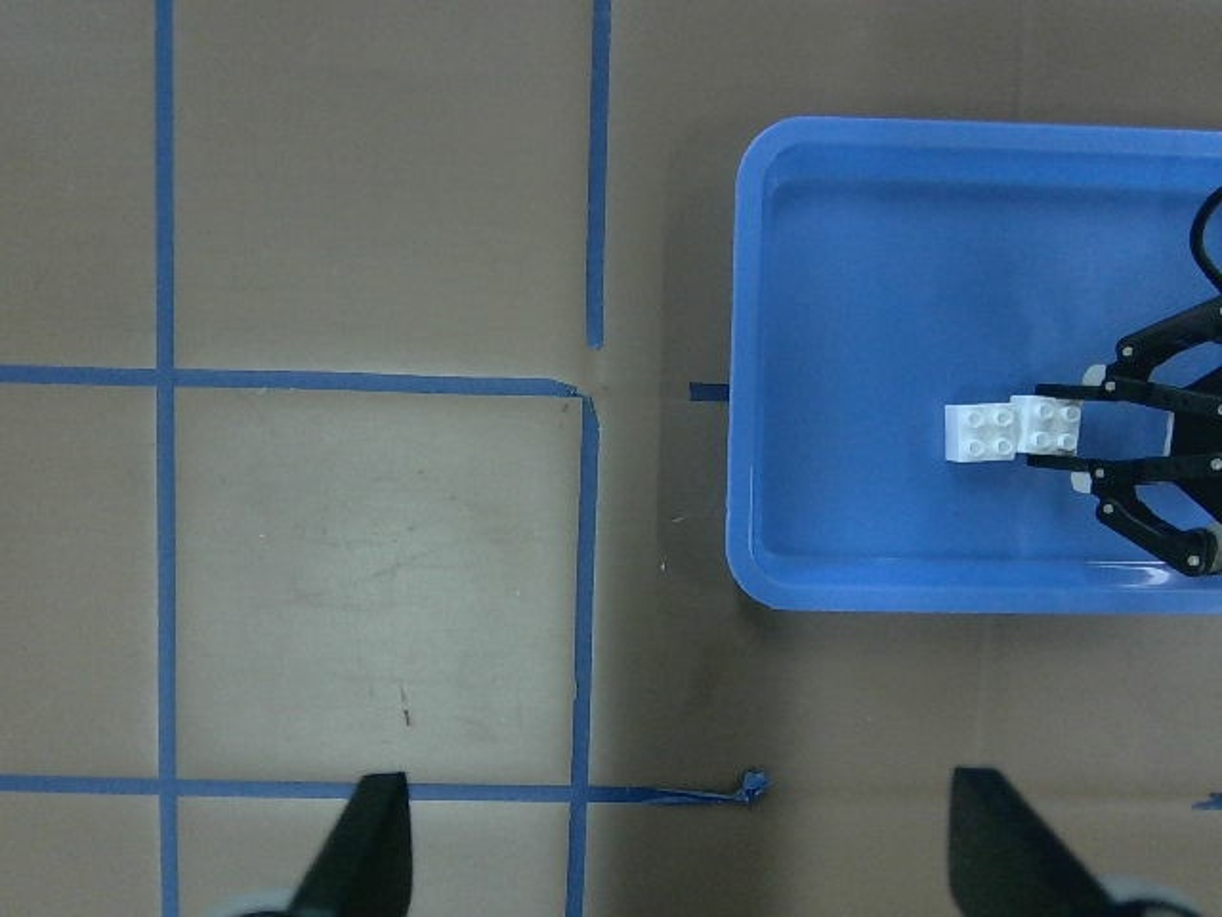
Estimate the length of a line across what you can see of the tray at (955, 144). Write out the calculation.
True size ≈ 26.5 cm
Edge pixels: (973, 613), (978, 124)
Size in the image = √((978 - 973)² + (613 - 124)²) = 489 px
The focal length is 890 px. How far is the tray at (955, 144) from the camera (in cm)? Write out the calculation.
Depth = focal length · true size / size in the image = 890 · 26.5 / 489 = 48.2 cm
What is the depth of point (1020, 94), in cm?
50.1
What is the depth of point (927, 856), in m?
0.536
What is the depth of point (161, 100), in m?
0.489
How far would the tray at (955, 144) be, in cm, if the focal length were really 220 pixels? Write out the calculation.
Depth = focal length · true size / size in the image = 220 · 26.5 / 489 = 11.9 cm
